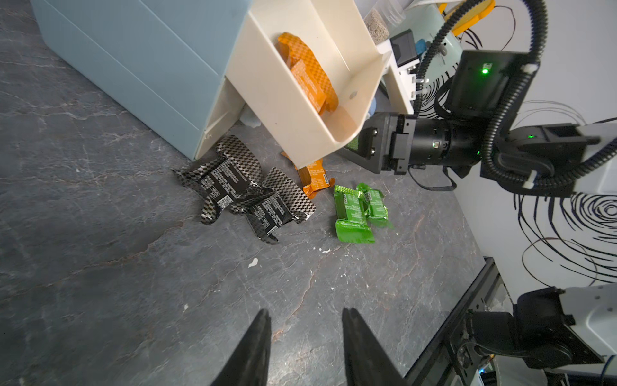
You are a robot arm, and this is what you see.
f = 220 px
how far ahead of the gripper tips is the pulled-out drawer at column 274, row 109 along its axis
0.077 metres.
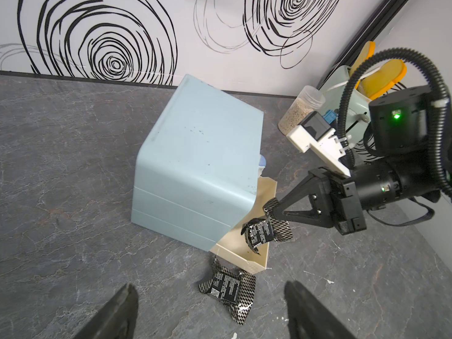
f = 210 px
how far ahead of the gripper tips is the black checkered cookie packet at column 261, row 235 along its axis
0.168 metres.
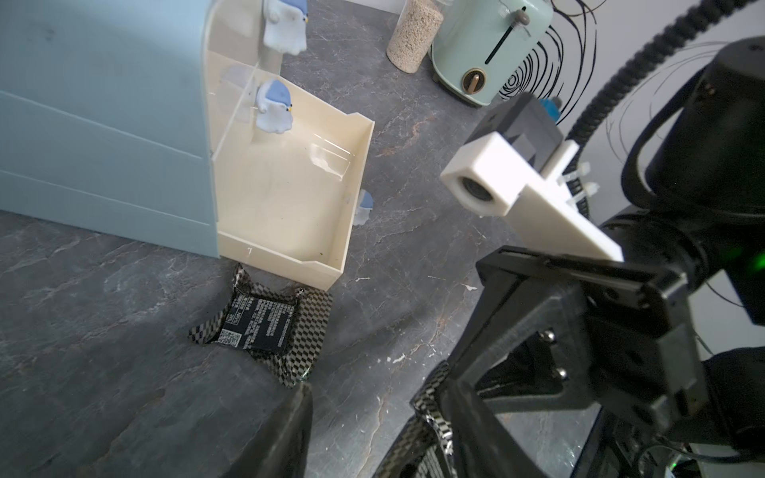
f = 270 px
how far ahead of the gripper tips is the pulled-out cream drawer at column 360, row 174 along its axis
0.179 metres.
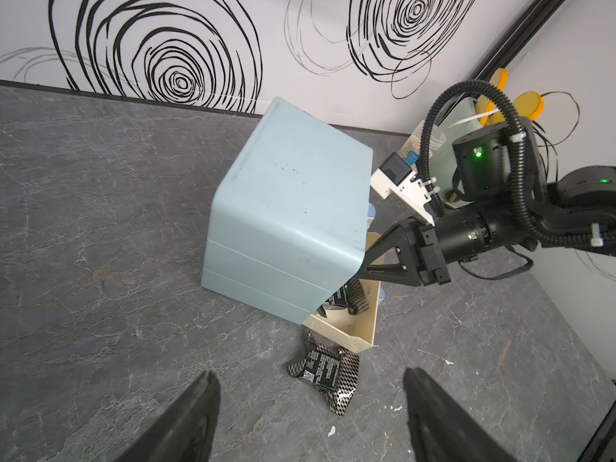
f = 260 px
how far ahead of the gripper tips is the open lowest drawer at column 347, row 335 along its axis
0.164 metres.
